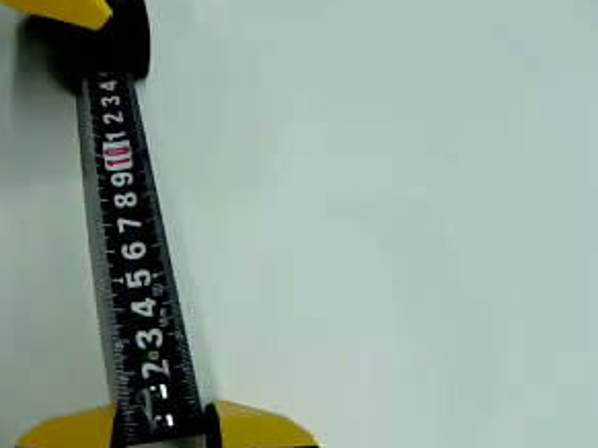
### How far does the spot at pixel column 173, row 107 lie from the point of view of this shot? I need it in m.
0.180m

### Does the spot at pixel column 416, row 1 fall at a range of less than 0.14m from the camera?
nope

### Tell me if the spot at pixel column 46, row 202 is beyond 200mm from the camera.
nope

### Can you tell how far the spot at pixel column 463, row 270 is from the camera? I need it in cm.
17.0cm

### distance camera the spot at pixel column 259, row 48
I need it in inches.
8.2in

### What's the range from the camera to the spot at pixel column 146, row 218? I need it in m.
0.133m

